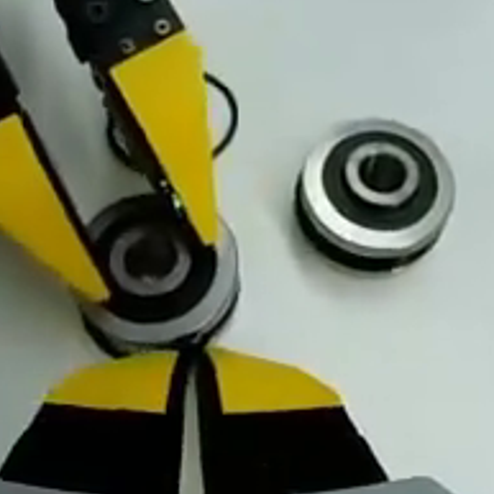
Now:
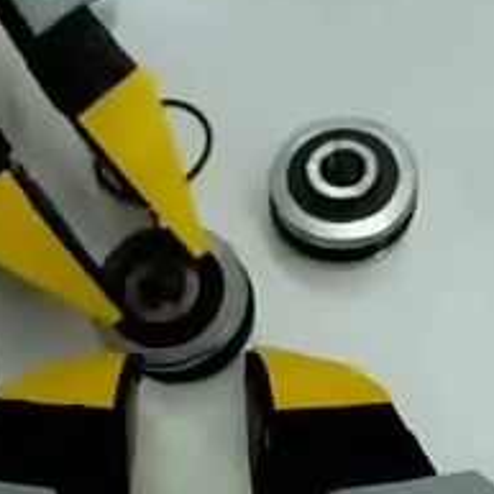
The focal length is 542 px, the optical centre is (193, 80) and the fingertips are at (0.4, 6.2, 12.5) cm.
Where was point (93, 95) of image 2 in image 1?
[131, 49]
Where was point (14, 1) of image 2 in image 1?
out of view
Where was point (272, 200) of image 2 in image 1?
[300, 192]
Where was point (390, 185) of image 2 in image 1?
[427, 200]
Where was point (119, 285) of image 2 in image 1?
[103, 250]
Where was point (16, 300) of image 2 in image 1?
out of view
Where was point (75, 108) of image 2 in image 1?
[108, 59]
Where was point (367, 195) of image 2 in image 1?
[403, 206]
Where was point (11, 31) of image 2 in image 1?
out of view
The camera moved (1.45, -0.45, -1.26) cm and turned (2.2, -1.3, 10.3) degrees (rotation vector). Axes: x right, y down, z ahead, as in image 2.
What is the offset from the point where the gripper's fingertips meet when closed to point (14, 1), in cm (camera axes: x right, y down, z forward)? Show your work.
Match in image 1: out of view, so can't triangulate
Depth ~ 13.4 cm
Right of the camera ~ -4.7 cm
Down from the camera ~ -2.1 cm
From the fingertips = (right, down, depth) - fingertips = (-4.7, -2.1, 13.4) - (0.4, 6.2, 12.5) = (-5.1, -8.3, 0.9) cm
Between the fingers? no
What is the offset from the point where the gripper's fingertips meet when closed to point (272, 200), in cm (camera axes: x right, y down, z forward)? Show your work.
Match in image 1: (300, 192)
Lens distortion: small
Without the rotation = (300, 192) rotated by (-2.2, 1.3, -10.3) degrees = (334, 192)
Parallax in x = 334 - 272 = 62 px
Pixels from centre = 334 - 193 = 141 px
Depth = (focal length * move right - pixels from centre * move ahead) / parallax = (542 * 1.45 - 141 * (-1.26)) / 62 = (785.9 - (-177.66)) / 62 = 963.56 / 62 = 15.5 cm
Right of the camera = (x - centre x) * depth / focal length = (272 - 193) * 15.5 / 542 = 2.3 cm
Down from the camera = (y - centre y) * depth / focal length = (200 - 80) * 15.5 / 542 = 3.4 cm
From the fingertips = (right, down, depth) - fingertips = (2.3, 3.4, 15.5) - (0.4, 6.2, 12.5) = (1.9, -2.8, 3.0) cm
Between the fingers? no
